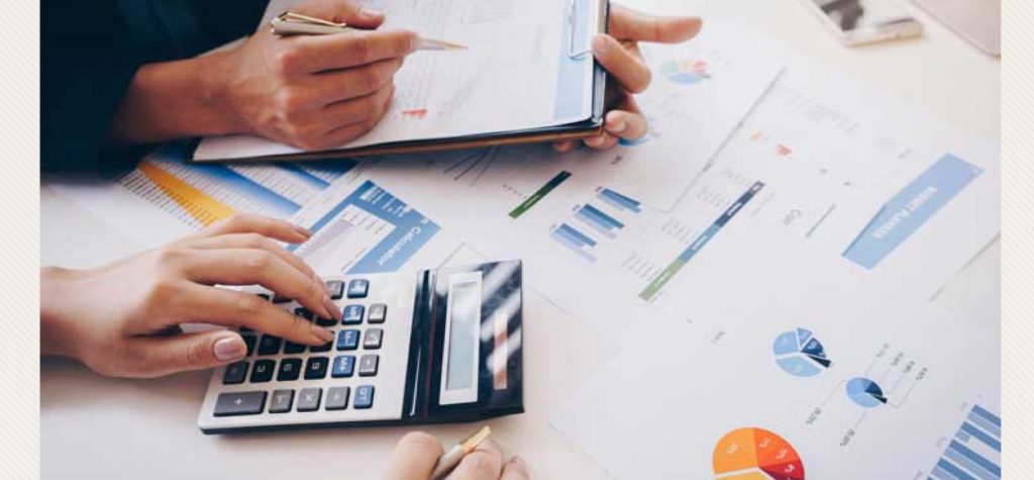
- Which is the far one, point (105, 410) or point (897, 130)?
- Point (897, 130).
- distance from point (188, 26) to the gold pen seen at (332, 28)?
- 15.8 cm.
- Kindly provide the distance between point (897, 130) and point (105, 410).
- 53.6 cm.
